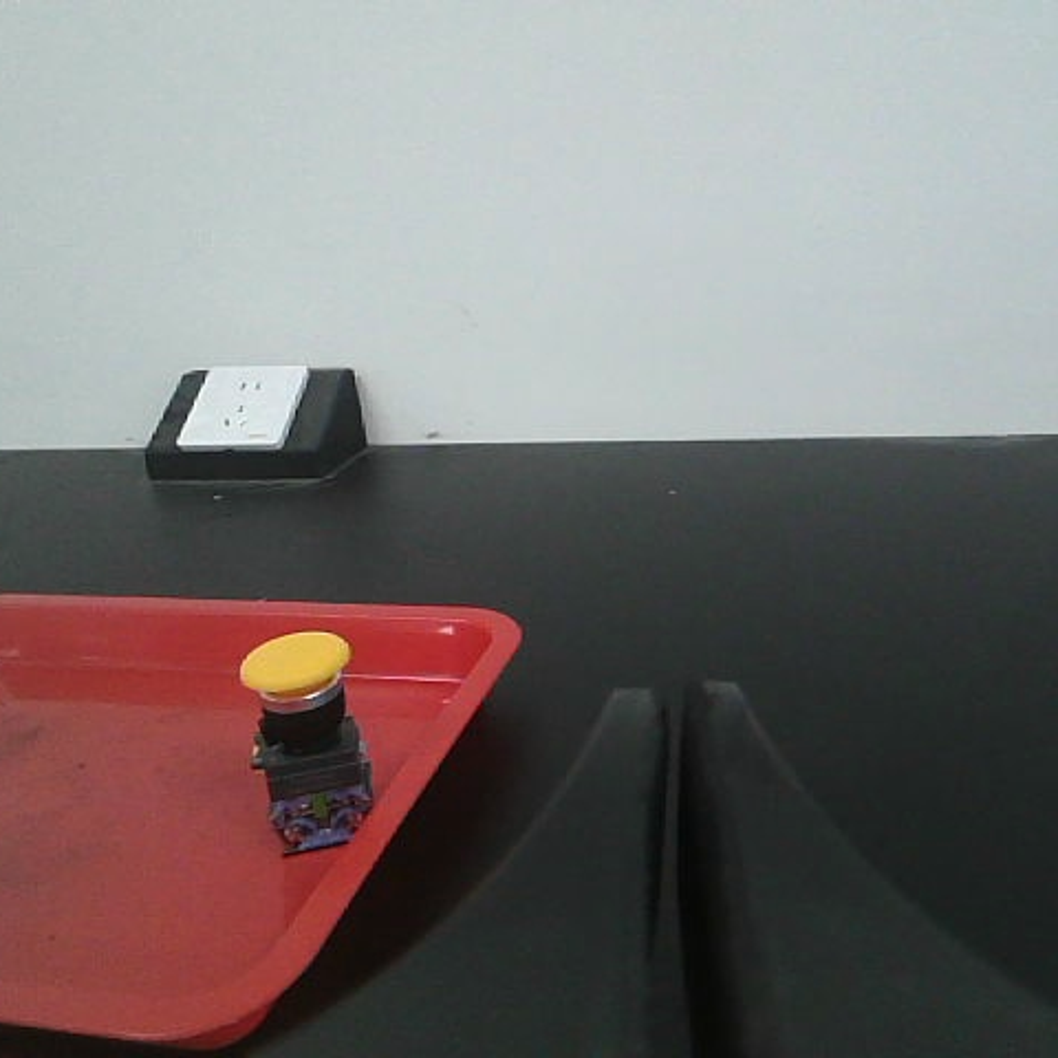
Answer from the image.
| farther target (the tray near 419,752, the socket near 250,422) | the socket |
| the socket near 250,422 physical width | 8.9 centimeters |
